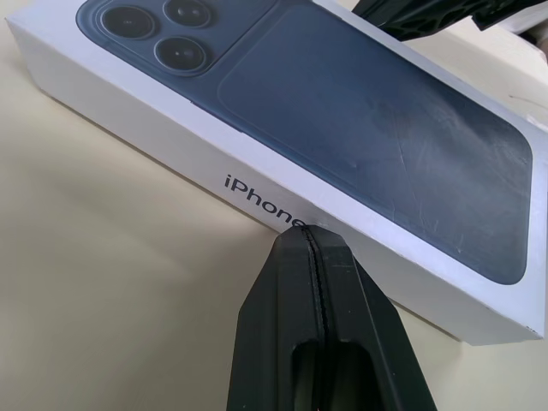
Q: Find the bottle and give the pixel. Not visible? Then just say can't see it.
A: can't see it
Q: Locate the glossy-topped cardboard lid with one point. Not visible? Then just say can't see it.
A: (x=282, y=112)
